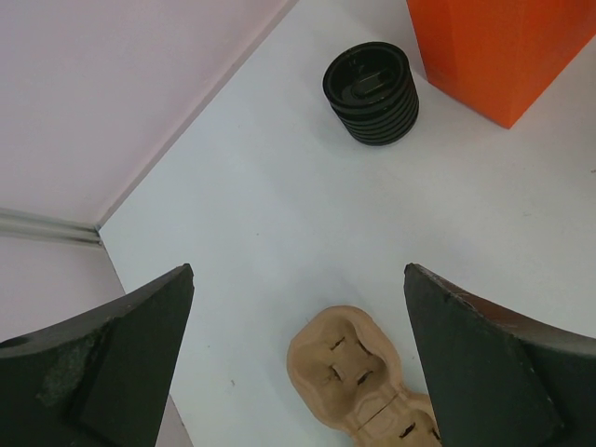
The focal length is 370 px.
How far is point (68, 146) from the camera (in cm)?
54.2
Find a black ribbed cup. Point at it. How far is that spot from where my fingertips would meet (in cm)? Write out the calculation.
Where the fingertips would meet: pixel (296, 269), depth ≈ 14.9 cm
Black ribbed cup: pixel (369, 88), depth ≈ 39.5 cm
Forward = object depth - fingertip depth = 39.5 - 14.9 = 24.6 cm
Right of the fingertips ≈ 7.6 cm
Down from the fingertips ≈ -16.8 cm
Distance = √(forward² + right² + down²) = √(24.6² + 7.6² + (-16.8)²) = 30.7 cm
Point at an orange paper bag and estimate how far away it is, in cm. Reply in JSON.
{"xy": [494, 53], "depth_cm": 29.5}
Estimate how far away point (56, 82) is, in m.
0.47
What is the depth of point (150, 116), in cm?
58.4
